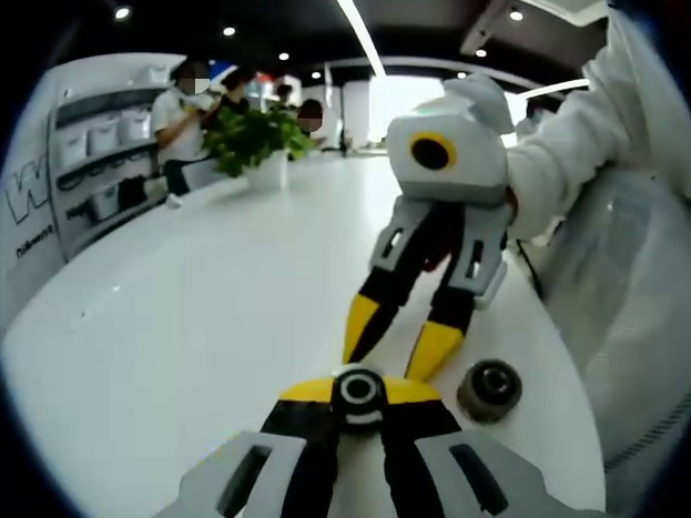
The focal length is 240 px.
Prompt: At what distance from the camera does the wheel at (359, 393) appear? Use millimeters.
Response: Approximately 112 millimeters.

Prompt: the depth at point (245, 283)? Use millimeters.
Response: Depth: 244 millimeters.

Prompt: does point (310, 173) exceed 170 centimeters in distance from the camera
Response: No

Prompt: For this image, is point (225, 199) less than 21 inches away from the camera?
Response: No

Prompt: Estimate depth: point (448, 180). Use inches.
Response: Close to 4.9 inches.

